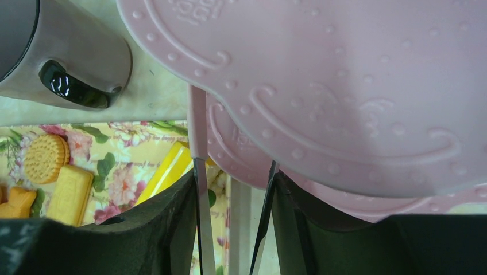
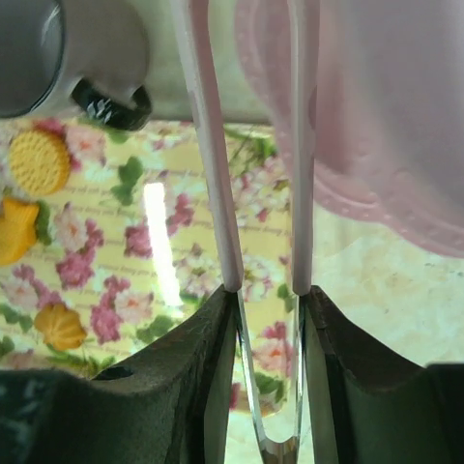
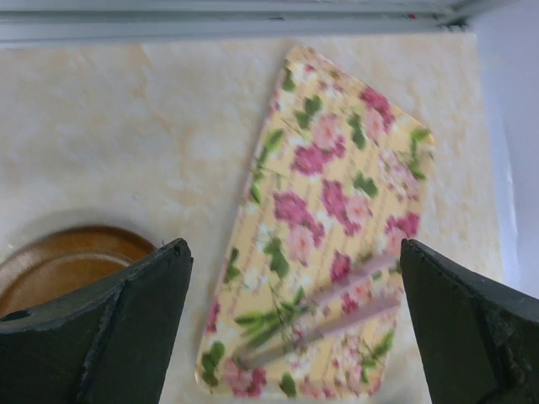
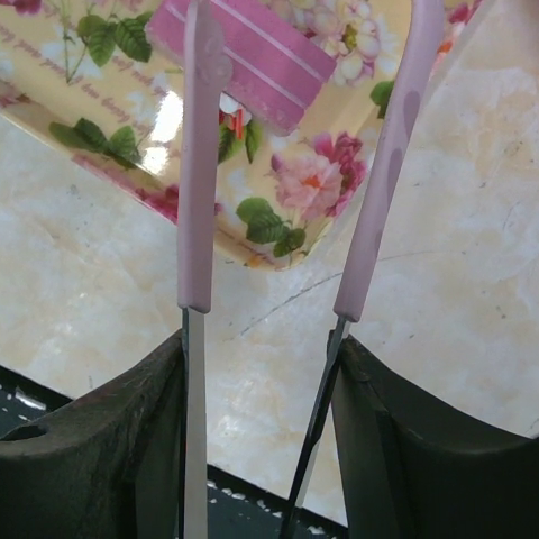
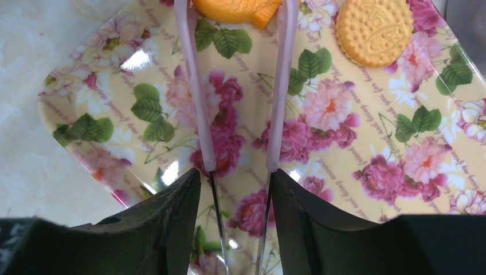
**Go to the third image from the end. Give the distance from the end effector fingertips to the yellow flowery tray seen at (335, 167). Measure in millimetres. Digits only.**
212

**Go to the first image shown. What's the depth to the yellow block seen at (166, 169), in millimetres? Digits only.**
177

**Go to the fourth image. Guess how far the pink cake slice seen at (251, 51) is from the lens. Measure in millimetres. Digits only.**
178

